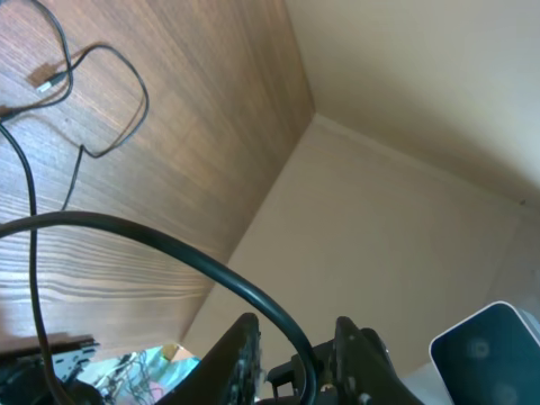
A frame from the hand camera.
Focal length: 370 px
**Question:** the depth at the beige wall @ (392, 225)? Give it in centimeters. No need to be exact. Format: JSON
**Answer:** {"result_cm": 97}

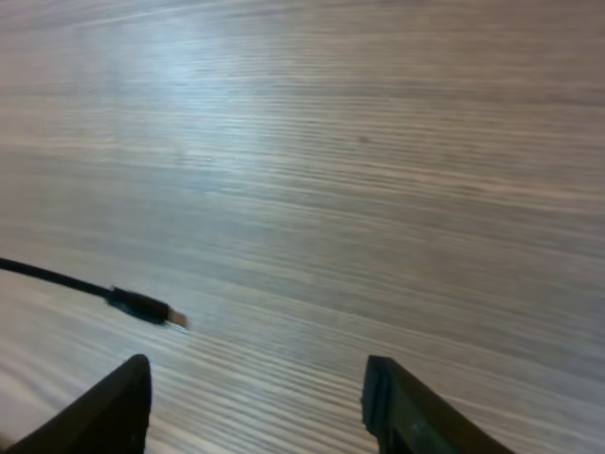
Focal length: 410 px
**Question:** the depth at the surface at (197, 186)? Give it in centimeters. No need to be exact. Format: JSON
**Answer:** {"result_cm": 29}

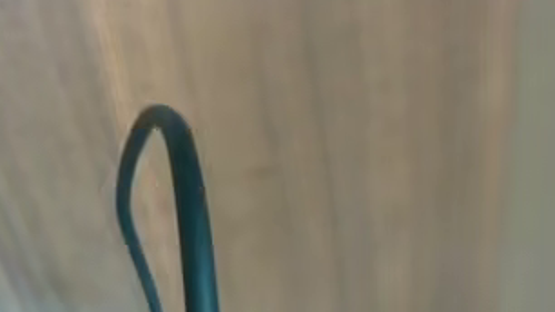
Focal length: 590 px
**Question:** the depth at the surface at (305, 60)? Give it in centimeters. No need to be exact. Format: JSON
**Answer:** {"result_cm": 41}

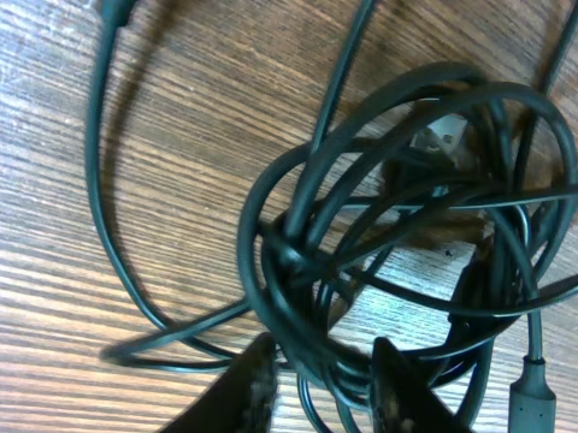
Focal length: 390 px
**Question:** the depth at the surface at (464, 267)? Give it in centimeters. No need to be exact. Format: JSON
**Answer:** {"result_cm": 15}

